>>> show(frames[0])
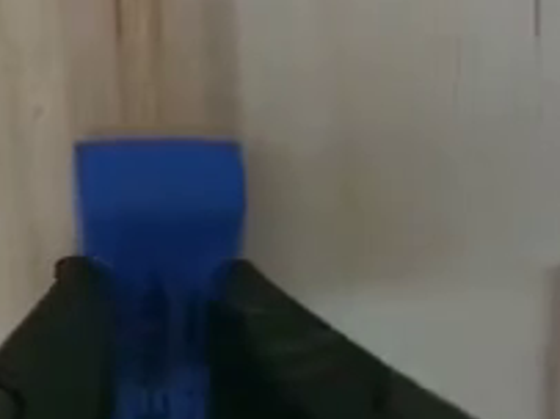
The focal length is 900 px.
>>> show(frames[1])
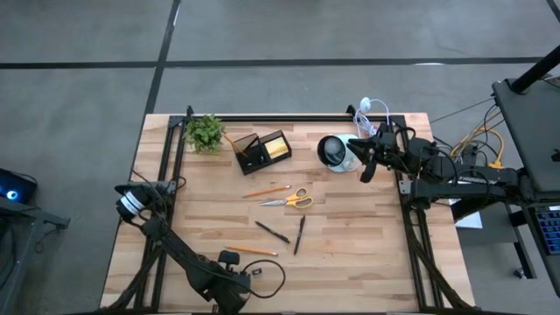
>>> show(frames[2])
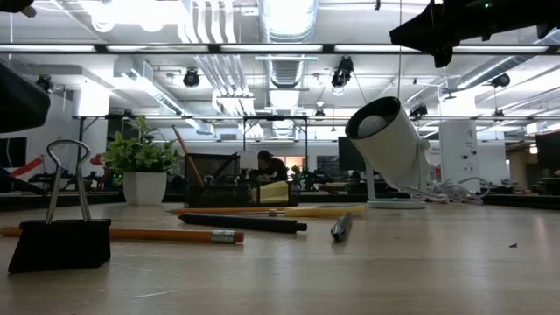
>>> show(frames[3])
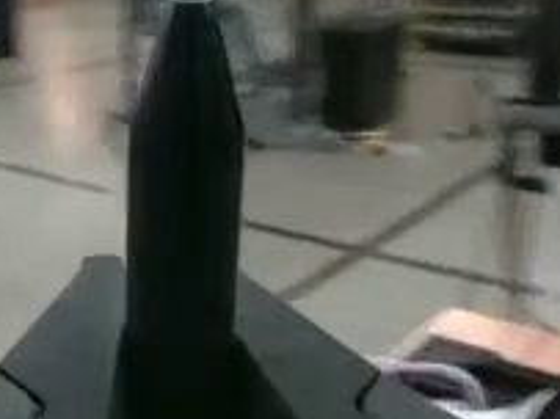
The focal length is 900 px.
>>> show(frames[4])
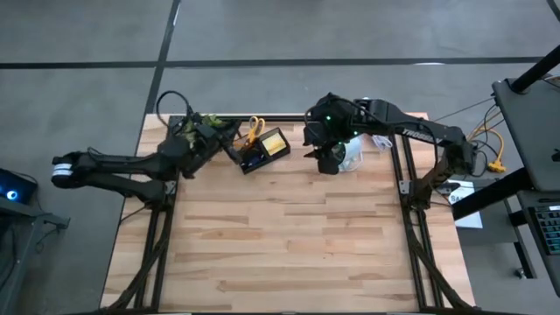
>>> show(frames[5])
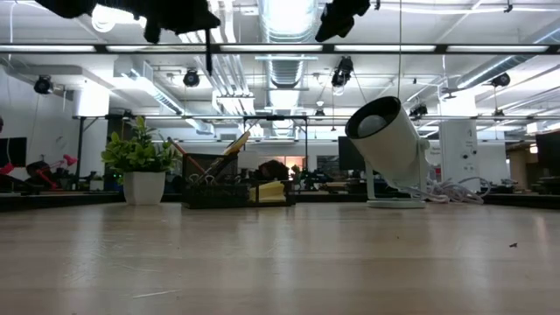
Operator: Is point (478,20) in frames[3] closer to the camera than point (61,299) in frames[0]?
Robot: no
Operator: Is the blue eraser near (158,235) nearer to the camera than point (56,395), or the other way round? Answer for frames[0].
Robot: point (56,395)
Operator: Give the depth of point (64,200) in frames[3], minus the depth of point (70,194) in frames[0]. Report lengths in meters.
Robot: 3.116 metres
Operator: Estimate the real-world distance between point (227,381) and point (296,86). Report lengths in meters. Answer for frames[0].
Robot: approximately 0.034 metres
